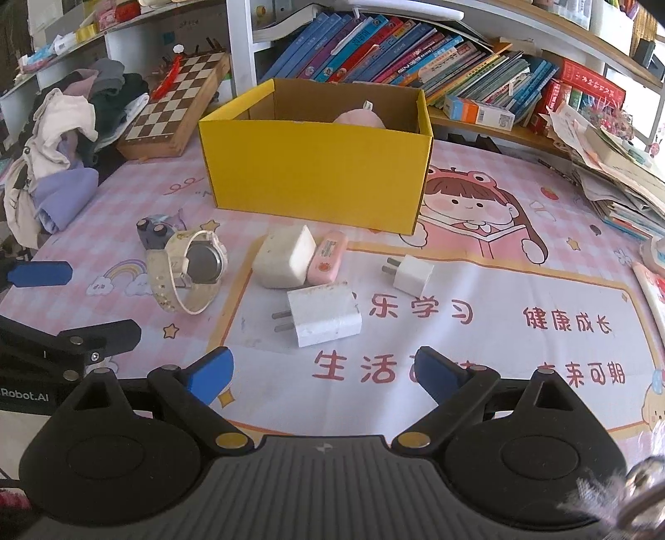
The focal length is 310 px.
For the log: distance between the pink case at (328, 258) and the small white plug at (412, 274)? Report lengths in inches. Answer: 3.0 inches
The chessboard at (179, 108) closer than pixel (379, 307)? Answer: no
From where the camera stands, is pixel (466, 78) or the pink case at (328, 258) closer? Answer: the pink case at (328, 258)
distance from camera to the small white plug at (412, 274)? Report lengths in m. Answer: 0.263 metres
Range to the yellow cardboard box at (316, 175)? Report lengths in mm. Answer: 302 millimetres
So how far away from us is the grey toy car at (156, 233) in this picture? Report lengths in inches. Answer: 11.0 inches
